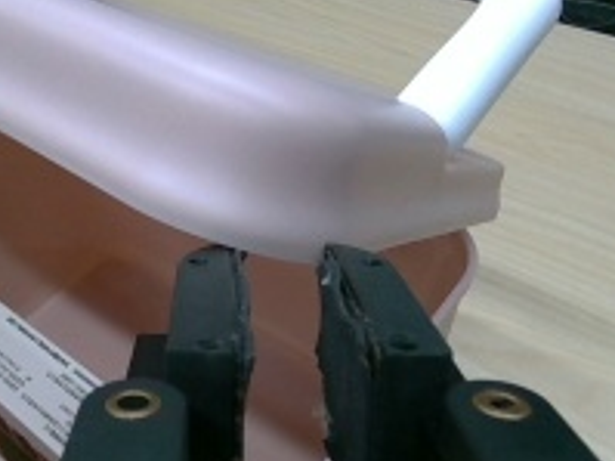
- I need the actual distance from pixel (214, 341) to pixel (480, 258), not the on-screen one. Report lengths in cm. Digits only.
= 34.4
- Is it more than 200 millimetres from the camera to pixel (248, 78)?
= no
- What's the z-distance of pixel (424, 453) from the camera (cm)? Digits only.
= 7.8
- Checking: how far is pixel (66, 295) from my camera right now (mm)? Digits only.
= 371
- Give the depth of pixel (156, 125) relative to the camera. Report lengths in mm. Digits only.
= 99
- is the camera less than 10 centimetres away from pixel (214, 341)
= yes
